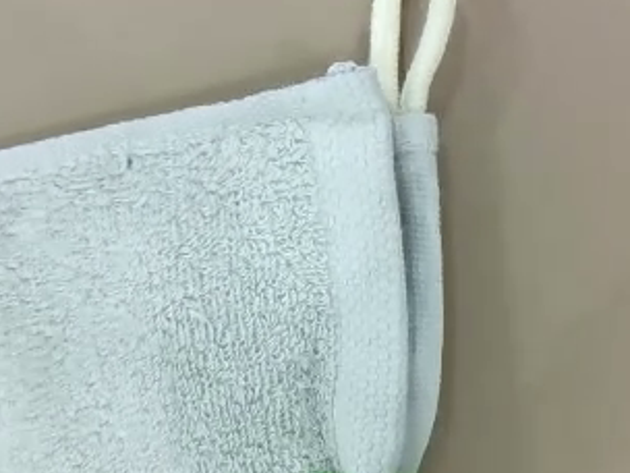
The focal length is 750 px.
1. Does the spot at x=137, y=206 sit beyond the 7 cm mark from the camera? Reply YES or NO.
YES
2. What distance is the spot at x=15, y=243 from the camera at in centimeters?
15.3 cm
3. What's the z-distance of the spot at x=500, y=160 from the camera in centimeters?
15.4 cm
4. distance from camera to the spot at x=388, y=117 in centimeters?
14.1 cm
